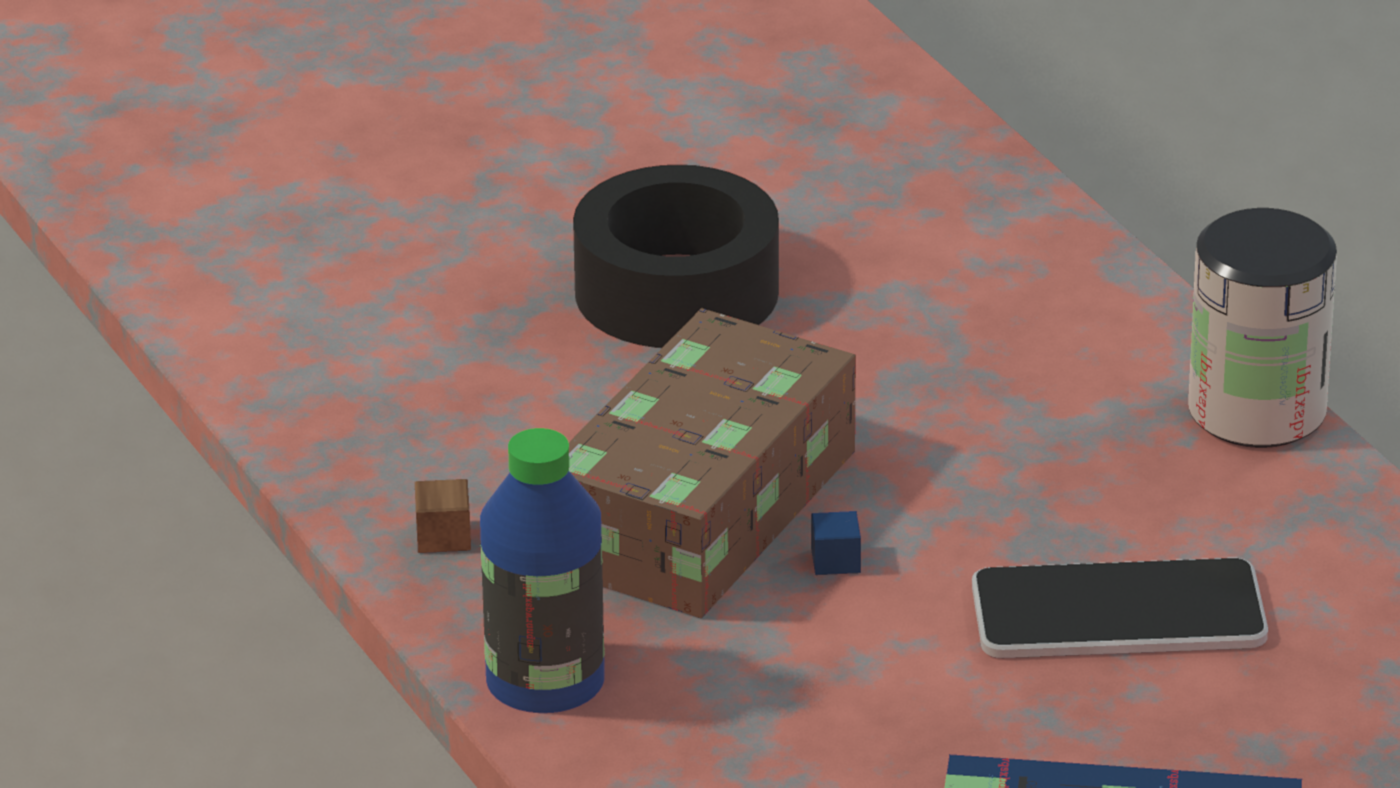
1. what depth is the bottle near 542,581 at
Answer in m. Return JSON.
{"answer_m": 2.80}
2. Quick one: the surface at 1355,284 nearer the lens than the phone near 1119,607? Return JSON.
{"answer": false}
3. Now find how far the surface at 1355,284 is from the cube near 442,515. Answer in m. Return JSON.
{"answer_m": 1.64}
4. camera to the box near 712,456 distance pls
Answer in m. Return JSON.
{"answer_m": 2.92}
